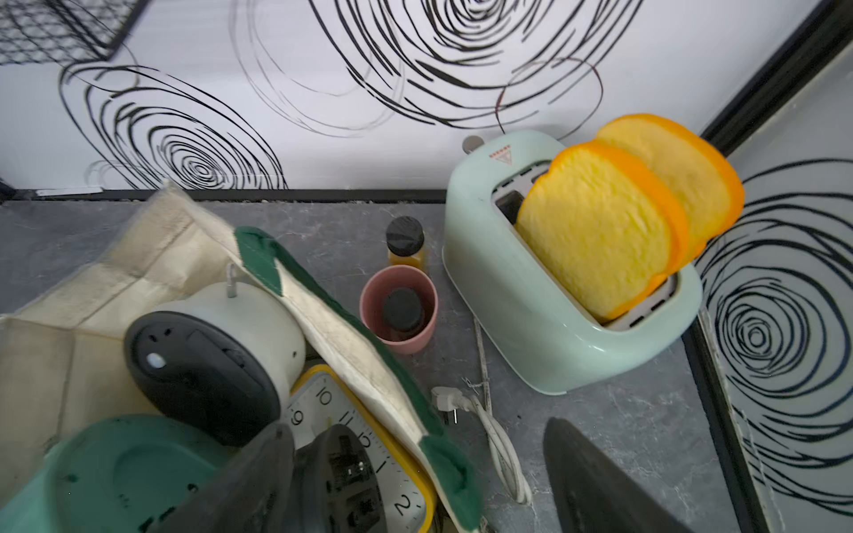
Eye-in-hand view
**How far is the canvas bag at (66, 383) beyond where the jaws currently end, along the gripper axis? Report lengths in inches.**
Close to 3 inches.

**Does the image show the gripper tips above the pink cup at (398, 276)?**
No.

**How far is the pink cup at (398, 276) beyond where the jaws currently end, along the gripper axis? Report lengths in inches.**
Close to 8 inches.

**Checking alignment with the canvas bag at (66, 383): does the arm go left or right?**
Looks like left.

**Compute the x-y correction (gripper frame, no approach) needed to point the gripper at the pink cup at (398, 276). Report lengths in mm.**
It's 23 millimetres left and 63 millimetres down.

